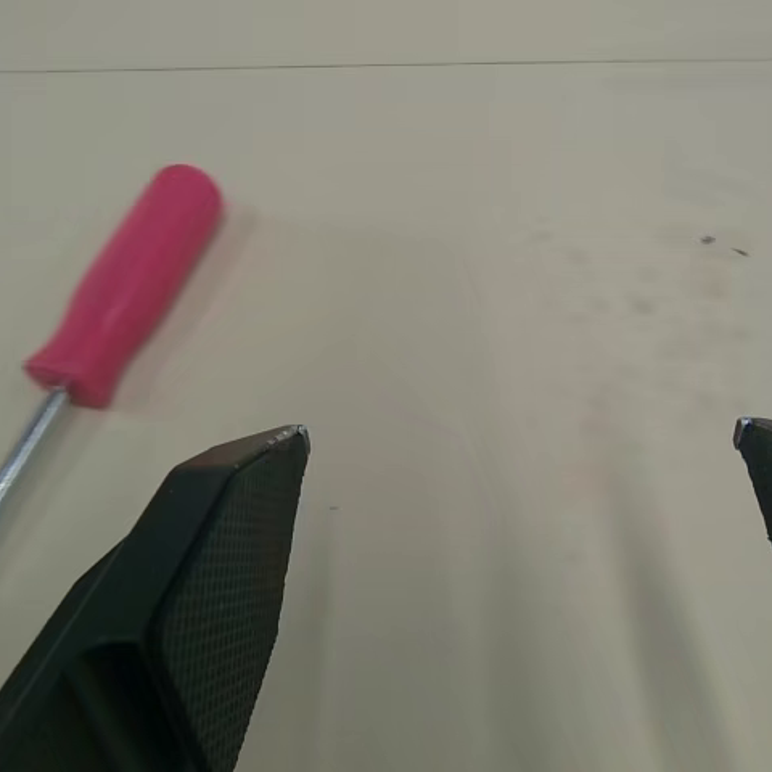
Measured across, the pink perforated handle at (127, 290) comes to 2.4cm.
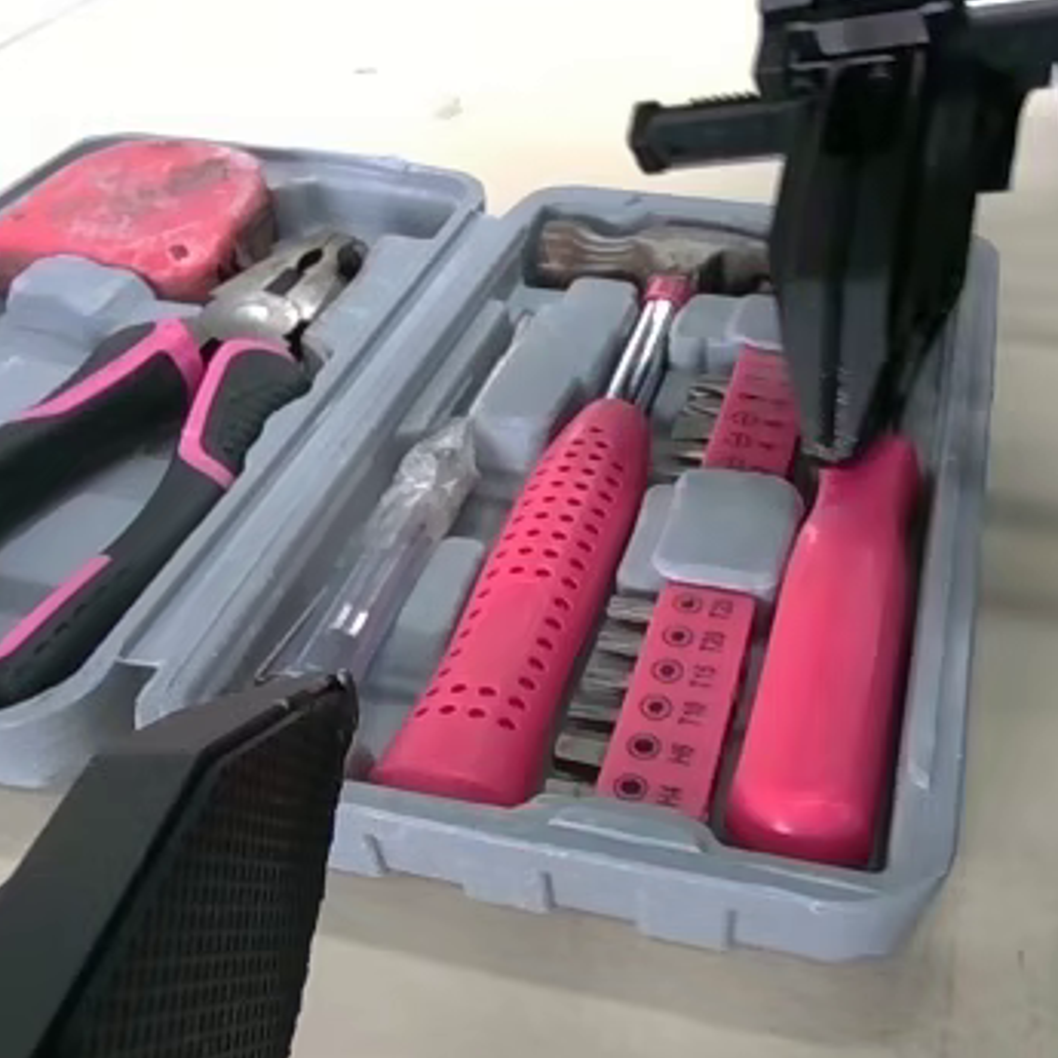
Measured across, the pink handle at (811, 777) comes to 2.1cm.
